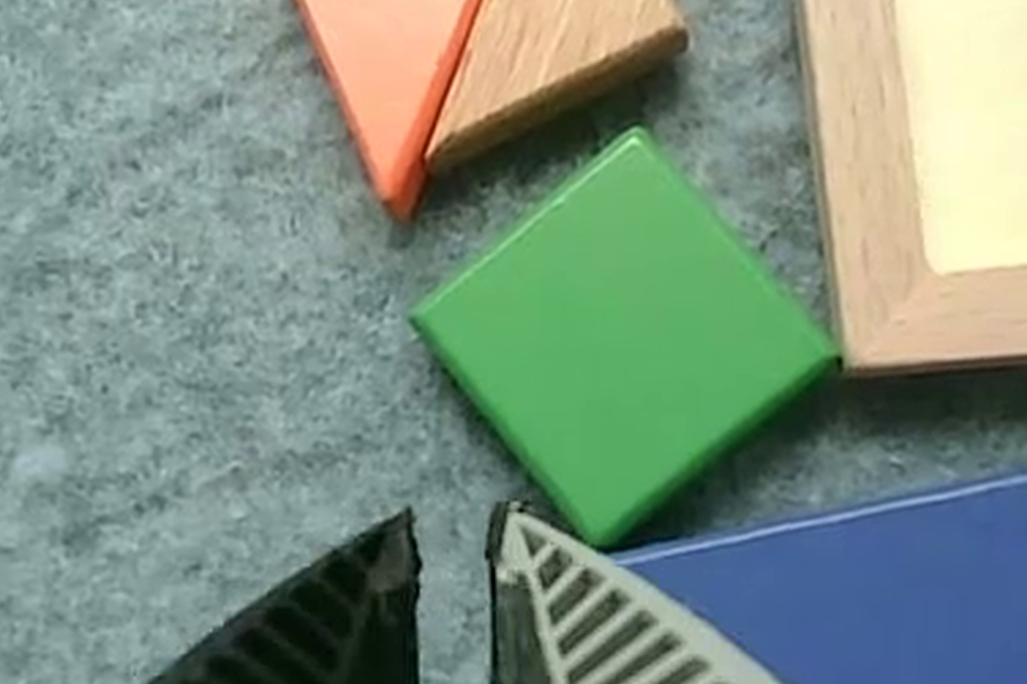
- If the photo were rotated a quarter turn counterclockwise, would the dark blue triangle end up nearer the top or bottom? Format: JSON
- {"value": "top"}
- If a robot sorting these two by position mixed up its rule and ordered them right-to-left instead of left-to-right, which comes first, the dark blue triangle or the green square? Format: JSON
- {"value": "the dark blue triangle"}
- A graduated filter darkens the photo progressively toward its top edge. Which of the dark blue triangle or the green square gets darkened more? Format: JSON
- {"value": "the green square"}
